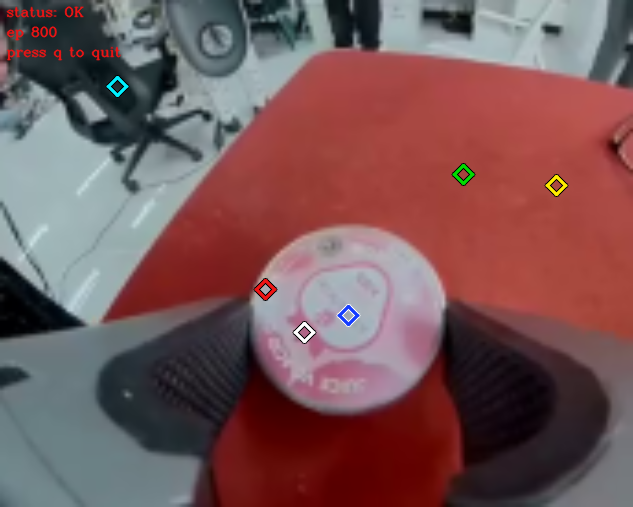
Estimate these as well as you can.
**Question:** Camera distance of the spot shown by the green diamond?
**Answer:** About 0.145m

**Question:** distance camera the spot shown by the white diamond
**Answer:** About 0.089m

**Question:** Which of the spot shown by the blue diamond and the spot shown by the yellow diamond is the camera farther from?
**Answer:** The spot shown by the yellow diamond

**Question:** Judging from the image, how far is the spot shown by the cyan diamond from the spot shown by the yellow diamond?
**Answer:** About 1.457m

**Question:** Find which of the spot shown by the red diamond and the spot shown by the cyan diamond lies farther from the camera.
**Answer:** The spot shown by the cyan diamond

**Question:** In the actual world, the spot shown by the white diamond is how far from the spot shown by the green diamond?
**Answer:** About 0.124m

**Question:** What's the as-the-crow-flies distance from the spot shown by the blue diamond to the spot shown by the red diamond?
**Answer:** About 0.030m

